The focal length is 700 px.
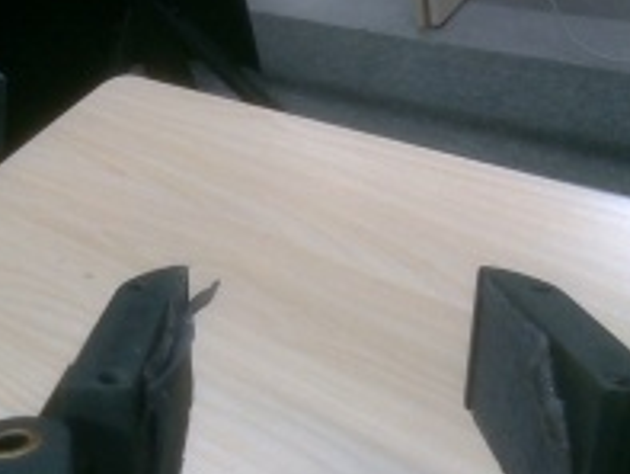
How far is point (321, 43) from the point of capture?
1.801 meters

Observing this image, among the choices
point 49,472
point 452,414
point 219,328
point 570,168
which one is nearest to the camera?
point 49,472

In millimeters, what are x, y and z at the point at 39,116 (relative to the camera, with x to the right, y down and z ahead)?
(-539, -234, 1339)

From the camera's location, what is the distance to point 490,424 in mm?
96

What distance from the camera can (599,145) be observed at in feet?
4.520

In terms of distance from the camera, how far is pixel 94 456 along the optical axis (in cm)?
6.8

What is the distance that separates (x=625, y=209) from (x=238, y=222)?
0.799ft

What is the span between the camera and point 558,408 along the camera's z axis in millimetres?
79

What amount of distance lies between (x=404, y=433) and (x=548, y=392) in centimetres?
28.0

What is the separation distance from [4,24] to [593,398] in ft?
4.446

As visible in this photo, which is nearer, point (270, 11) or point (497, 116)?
point (497, 116)

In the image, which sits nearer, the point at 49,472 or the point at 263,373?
the point at 49,472

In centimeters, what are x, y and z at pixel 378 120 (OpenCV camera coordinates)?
(14.2, -26.2, 160.4)

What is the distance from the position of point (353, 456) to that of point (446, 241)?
152 millimetres

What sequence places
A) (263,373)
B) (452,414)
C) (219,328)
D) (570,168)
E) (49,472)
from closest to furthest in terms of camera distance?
(49,472), (452,414), (263,373), (219,328), (570,168)

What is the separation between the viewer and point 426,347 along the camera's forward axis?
0.382 meters

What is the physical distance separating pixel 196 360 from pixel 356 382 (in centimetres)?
9.7

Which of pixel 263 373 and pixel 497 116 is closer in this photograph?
pixel 263 373

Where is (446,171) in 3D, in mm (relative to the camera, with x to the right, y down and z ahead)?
(88, -44, 481)

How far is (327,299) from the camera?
1.376ft

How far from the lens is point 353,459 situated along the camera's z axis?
1.125 feet

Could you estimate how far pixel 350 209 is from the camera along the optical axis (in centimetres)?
47.1

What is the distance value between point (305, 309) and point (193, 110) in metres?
0.250
